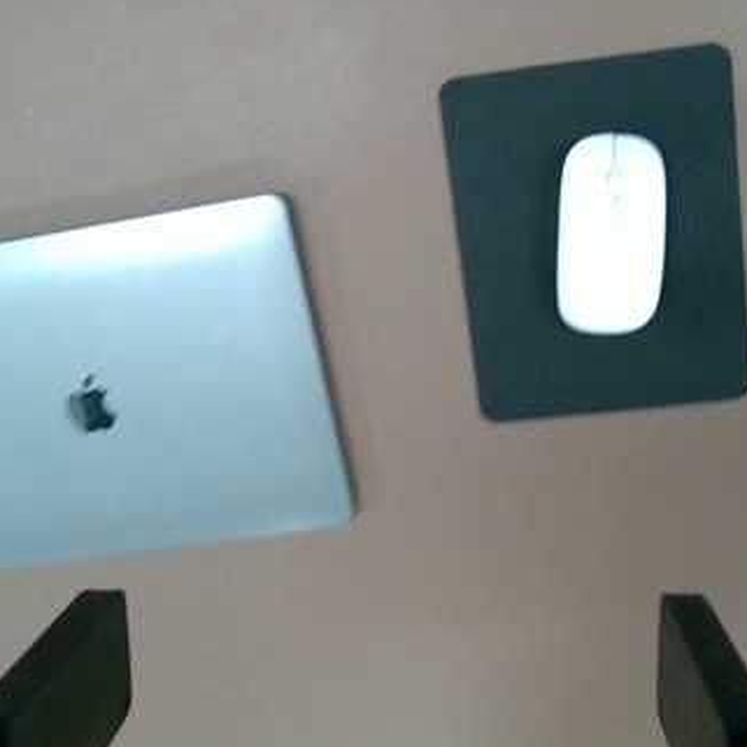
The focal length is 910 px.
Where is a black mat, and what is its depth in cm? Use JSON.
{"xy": [501, 257], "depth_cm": 53.3}
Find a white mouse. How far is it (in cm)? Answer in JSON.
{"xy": [610, 231], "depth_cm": 49.8}
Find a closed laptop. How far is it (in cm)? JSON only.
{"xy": [96, 403], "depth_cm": 56.7}
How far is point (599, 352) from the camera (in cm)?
54.3
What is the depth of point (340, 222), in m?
0.536
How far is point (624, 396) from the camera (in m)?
0.549
